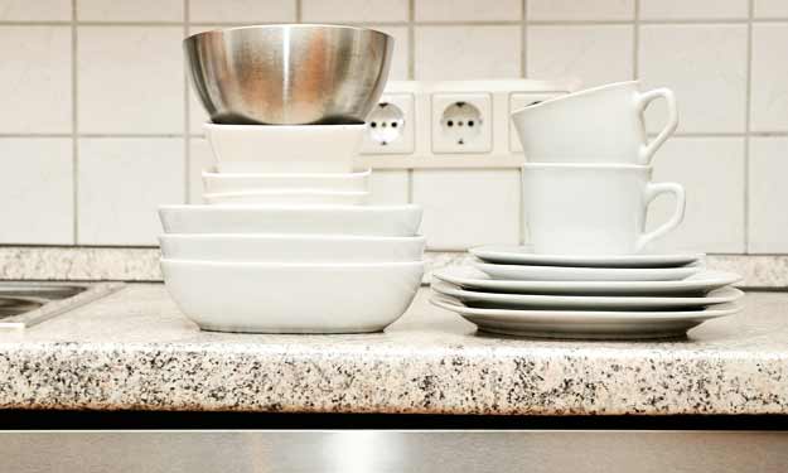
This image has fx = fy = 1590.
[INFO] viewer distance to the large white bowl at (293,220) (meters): 1.24
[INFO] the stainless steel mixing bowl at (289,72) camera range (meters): 1.30
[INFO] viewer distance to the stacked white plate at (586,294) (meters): 1.25
